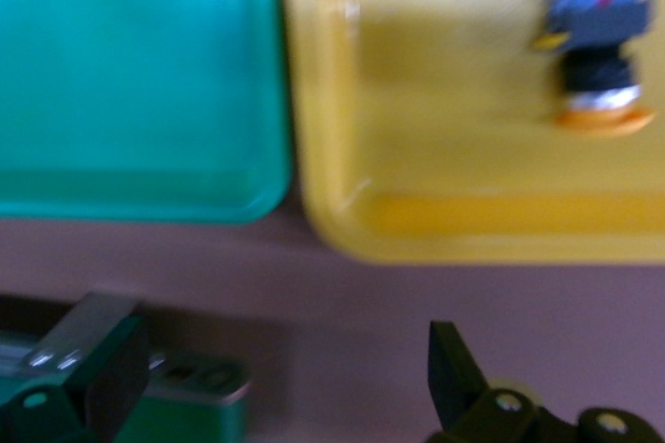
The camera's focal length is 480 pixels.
How much lateral travel brings the tool tip in line with the green tray at (104, 70)? -> 104 mm to the left.
Tell me the along-axis distance from the gripper's tips to the green tray at (104, 70). -> Roughly 101 mm ahead of the tips.
